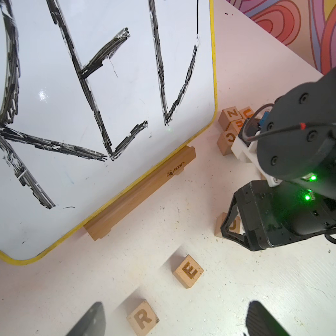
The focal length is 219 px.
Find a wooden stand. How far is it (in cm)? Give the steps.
Pixel: (140, 192)
Edge pixels: (89, 234), (195, 150)
Apparent size = √((195 - 89)² + (234 - 150)²) = 135 px
Physical size ≈ 18.9 cm
Depth = focal length · physical size / apparent size = 219 · 18.9 / 135 = 30.7 cm
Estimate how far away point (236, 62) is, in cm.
52.5
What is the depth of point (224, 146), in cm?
40.1
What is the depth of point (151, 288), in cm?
30.6
